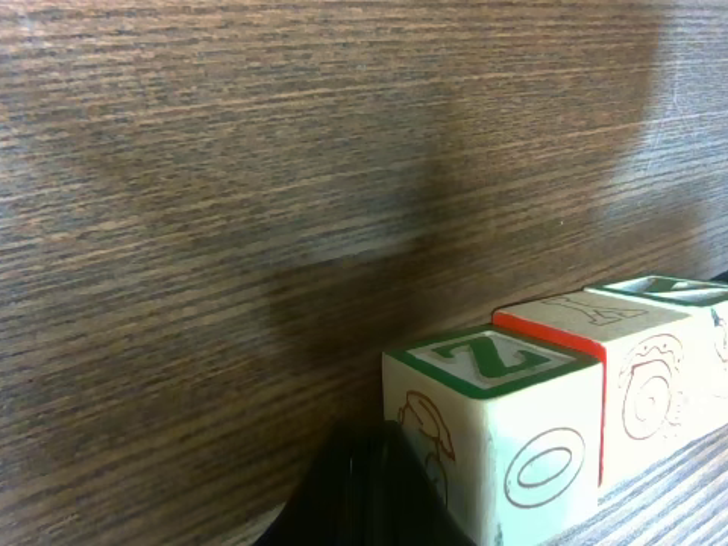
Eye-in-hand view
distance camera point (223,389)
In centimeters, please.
8.6
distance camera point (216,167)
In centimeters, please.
8.1
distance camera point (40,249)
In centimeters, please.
7.1
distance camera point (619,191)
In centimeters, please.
12.9
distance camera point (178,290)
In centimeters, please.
8.0
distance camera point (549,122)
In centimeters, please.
11.4
